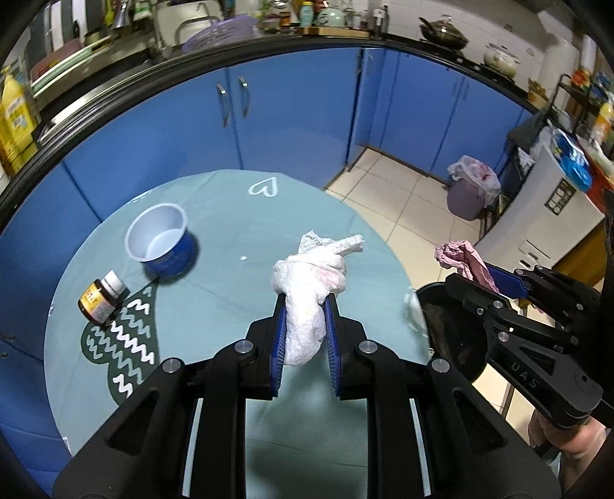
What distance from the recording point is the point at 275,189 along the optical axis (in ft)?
1.142

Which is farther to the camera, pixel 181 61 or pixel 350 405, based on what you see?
pixel 181 61

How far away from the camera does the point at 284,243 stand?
28.9 centimetres

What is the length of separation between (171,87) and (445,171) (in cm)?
148.3

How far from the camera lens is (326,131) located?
2.978 feet

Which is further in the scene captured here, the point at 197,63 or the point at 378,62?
the point at 378,62

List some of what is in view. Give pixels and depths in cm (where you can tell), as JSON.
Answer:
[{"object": "blue cup", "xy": [163, 240], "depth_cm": 27.6}, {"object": "pink paper", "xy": [462, 261], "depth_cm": 14.7}, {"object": "black trash bin", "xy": [445, 330], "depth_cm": 50.3}, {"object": "brown pill bottle", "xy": [101, 294]}, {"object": "crumpled white tissue wad", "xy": [307, 284], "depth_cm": 11.3}, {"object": "round teal table", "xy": [215, 296], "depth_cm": 24.6}]

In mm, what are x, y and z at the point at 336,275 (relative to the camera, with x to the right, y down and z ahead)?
(16, 15, 123)

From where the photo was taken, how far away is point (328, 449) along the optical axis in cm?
15.6

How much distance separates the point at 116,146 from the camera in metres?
0.278

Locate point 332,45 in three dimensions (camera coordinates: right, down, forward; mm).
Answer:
(93, -693, 595)

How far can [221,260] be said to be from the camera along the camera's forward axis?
273mm

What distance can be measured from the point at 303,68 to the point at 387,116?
89.1 centimetres

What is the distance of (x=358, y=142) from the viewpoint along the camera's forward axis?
4.193 ft

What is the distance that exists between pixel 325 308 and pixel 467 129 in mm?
1420

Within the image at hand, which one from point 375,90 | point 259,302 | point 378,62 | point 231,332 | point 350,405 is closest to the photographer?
point 350,405

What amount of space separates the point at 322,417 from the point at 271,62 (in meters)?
0.692

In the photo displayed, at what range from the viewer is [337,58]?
660mm
